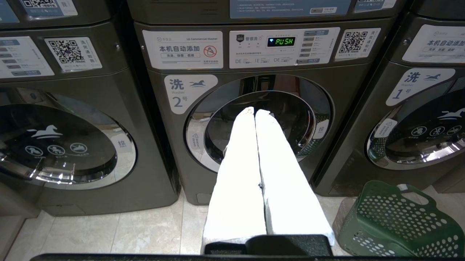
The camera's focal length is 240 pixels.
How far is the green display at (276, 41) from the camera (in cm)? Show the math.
True size ≈ 6.9 cm
Endpoints: (267, 42), (294, 41)
Size in the image = √((294 - 267)² + (42 - 41)²) = 27 px
Distance = focal length × true size / size in the image = 240 × 6.9 / 27 = 61.3 cm
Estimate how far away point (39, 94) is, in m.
0.662
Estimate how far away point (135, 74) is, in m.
0.696
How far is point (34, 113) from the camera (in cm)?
72.5
